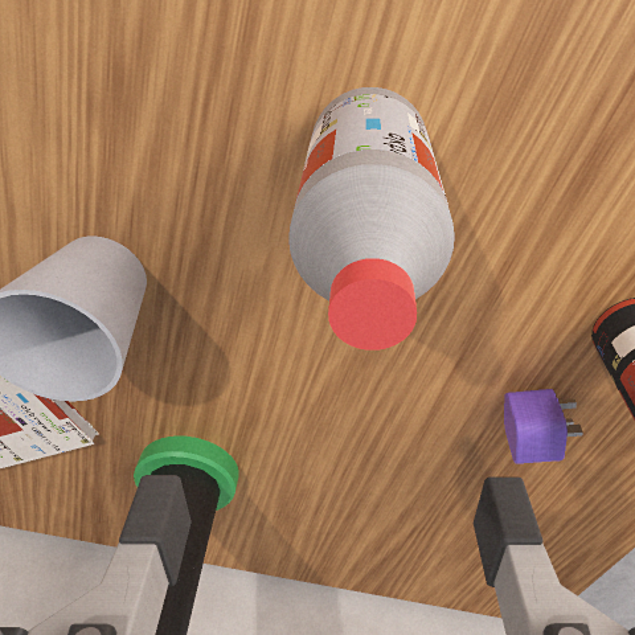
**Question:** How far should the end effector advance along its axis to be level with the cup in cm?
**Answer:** Estimated 21.2 cm.

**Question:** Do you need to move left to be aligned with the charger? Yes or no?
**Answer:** no

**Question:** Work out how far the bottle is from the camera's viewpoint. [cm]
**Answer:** I'd estimate 19.4 cm.

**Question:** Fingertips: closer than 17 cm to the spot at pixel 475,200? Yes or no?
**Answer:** no

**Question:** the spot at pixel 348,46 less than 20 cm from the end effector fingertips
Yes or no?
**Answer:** no

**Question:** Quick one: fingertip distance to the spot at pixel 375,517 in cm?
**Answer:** 44.9 cm, roughly.

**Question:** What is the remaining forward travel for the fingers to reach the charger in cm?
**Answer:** Around 19.9 cm to go.

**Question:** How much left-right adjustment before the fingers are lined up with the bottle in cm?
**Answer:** I'd say 1.3 cm to the right.

